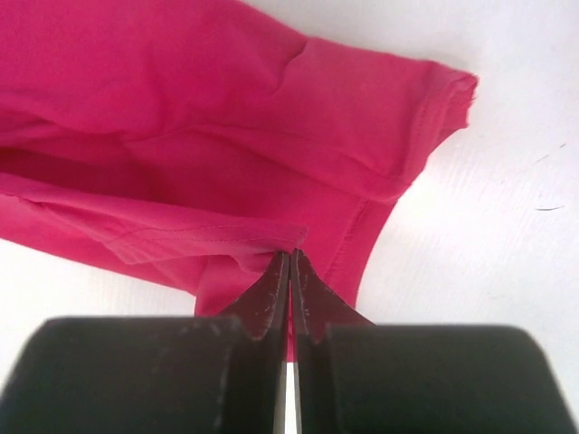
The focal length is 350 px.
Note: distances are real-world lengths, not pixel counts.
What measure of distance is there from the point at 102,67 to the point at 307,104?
14.1 centimetres

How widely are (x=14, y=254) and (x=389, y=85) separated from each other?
0.317 metres

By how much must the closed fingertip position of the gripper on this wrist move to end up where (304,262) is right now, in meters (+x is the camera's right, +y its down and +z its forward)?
(0.005, -0.001, -0.019)

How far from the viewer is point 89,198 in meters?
0.227

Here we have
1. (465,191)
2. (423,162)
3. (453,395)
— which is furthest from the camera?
(465,191)

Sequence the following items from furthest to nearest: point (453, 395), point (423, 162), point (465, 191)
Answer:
point (465, 191) → point (423, 162) → point (453, 395)

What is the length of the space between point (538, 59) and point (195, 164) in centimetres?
24.4

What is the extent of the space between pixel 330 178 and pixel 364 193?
25 millimetres

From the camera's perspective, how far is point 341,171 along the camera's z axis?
23.8cm

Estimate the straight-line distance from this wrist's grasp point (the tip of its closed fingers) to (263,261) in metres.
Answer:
0.019

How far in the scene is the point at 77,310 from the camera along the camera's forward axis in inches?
11.84

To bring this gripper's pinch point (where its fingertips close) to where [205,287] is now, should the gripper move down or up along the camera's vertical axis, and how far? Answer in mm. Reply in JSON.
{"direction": "down", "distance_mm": 32}

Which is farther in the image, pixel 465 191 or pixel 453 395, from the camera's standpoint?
pixel 465 191

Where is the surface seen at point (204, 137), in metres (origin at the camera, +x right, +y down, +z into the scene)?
(-0.062, -0.055, 0.249)

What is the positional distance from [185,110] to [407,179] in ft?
0.514

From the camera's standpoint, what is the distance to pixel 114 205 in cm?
22.3

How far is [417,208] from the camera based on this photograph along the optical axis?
10.56 inches

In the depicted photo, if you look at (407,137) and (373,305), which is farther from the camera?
(373,305)

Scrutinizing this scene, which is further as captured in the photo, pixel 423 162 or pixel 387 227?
pixel 387 227

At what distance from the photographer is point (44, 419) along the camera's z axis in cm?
3.0

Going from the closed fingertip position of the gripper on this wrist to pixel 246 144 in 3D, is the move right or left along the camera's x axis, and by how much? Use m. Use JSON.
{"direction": "left", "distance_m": 0.031}

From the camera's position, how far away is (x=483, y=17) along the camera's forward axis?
0.763ft

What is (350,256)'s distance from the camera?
27.0 cm

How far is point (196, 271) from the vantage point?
254 mm

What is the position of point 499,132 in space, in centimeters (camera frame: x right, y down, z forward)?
(14.6, -5.9, 25.1)

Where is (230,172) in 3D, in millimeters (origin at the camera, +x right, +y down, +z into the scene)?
(-45, -32, 254)
